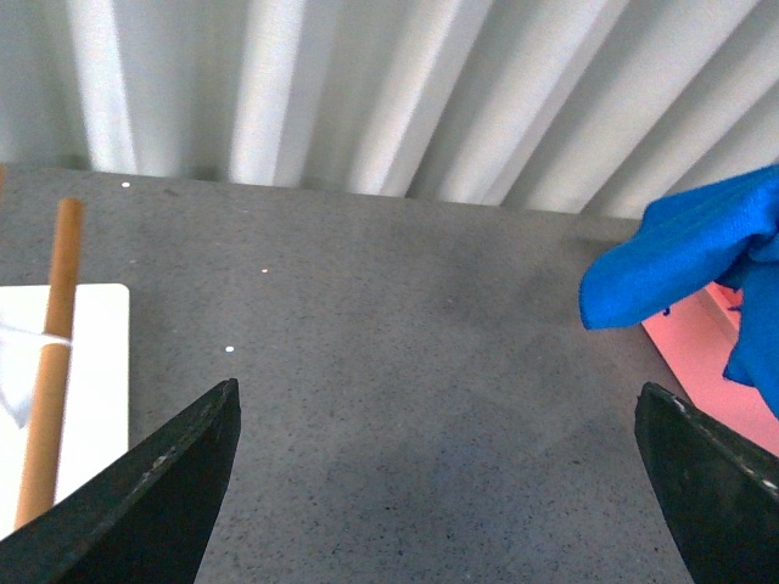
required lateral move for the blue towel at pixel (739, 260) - right
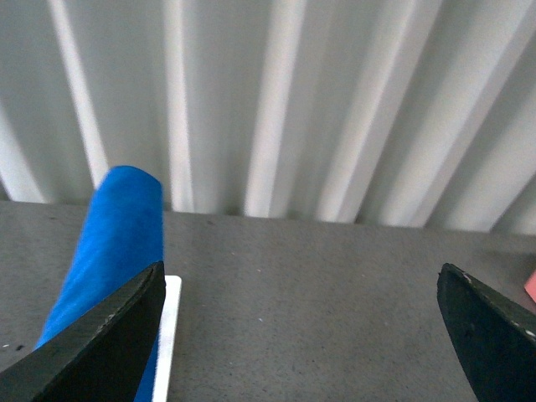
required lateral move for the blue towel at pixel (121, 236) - left
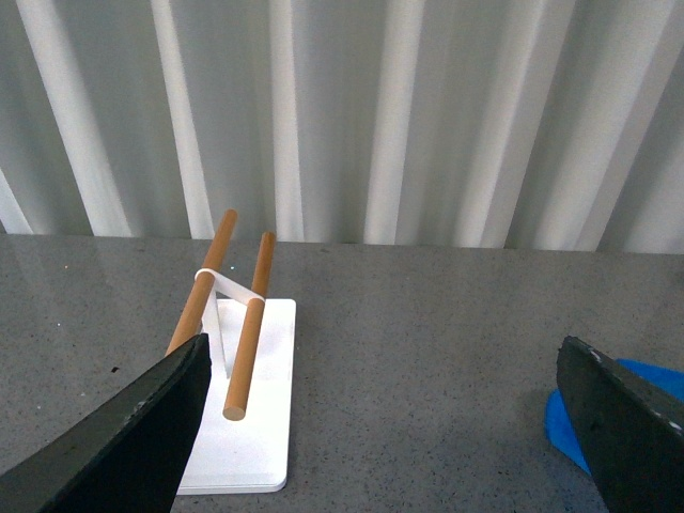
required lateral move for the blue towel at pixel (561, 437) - right
